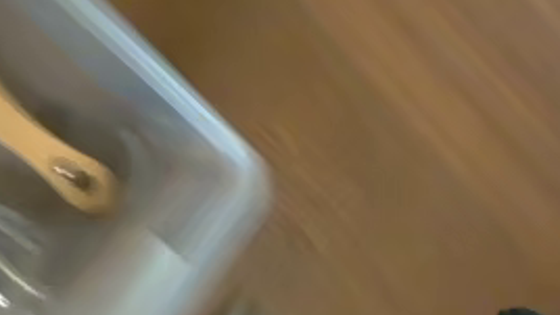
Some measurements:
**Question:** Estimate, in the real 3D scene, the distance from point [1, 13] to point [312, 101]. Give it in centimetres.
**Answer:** 18.2 cm

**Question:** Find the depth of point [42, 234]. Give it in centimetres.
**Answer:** 34.7 cm

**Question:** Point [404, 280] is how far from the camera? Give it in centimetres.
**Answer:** 42.6 cm

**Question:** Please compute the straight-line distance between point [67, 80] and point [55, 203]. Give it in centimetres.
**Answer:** 6.6 cm

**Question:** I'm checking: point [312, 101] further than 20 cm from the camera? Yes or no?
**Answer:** Yes

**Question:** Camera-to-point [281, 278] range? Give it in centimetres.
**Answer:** 39.8 cm

